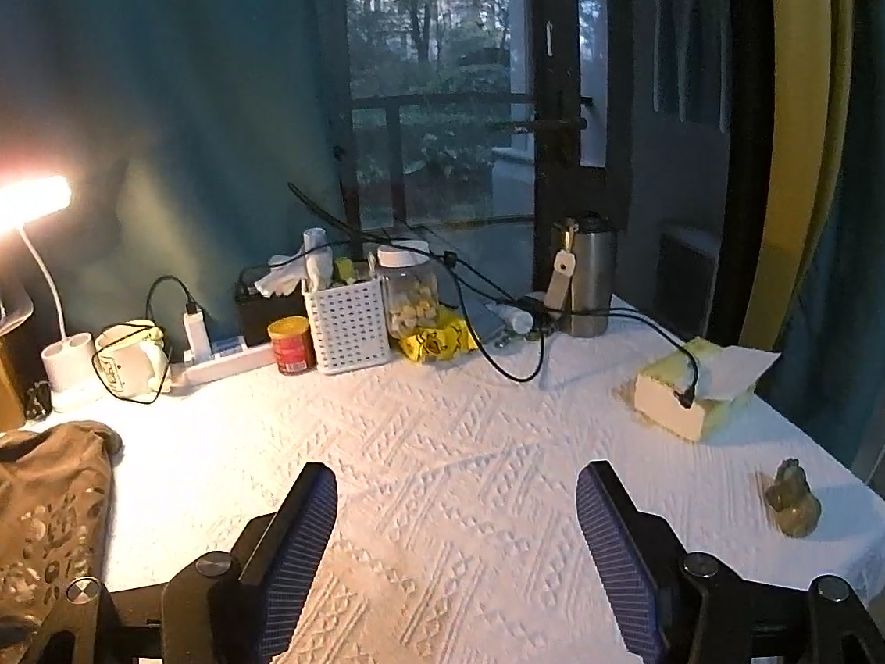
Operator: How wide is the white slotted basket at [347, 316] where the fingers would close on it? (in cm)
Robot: Best guess: 9.4 cm.
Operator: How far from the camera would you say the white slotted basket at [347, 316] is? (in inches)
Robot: 22.7 in from the camera.
